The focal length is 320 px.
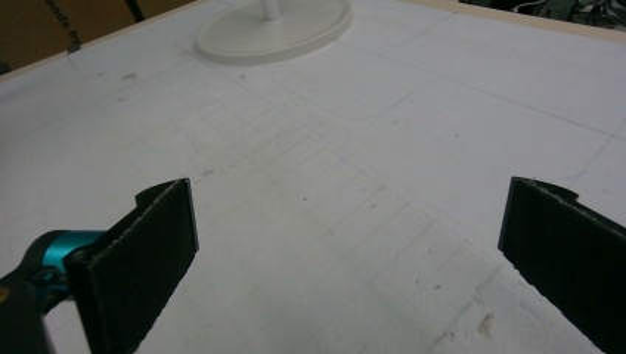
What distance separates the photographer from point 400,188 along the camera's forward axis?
0.205m

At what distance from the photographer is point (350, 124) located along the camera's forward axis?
10.22 inches

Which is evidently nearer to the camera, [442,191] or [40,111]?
[442,191]

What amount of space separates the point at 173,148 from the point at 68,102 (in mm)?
202

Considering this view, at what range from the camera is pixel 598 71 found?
0.257m

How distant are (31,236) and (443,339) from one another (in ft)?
0.896

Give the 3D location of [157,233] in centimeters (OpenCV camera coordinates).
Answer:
(-3.6, 1.3, 7.3)

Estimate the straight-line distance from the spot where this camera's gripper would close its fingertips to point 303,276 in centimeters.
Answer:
7.8

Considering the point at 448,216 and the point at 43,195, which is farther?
the point at 43,195

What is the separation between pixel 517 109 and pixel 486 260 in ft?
0.450

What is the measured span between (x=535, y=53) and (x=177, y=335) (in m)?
0.356

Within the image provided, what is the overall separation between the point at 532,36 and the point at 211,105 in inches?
12.67

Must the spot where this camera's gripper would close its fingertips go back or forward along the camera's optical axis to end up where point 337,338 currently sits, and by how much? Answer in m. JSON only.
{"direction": "forward", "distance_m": 0.036}

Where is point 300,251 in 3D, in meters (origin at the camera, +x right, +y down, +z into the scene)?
(-0.007, 0.043, 0.184)

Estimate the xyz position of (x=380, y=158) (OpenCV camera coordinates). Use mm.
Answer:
(48, -13, 227)

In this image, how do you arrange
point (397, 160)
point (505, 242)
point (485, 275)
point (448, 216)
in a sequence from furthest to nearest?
point (397, 160) > point (448, 216) > point (485, 275) > point (505, 242)

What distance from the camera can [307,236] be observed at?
7.50 inches

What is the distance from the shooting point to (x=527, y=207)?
0.078 meters

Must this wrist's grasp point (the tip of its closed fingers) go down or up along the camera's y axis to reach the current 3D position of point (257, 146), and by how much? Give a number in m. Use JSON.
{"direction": "up", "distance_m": 0.031}

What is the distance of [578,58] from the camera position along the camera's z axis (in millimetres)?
274

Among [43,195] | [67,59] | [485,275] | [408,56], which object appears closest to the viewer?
[485,275]

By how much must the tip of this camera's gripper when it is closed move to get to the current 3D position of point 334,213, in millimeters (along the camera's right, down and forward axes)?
(5, 16, 87)

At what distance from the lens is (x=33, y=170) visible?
0.286 m

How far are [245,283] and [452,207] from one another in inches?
4.98

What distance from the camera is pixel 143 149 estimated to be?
0.923 ft

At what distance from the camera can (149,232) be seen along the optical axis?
0.071 metres
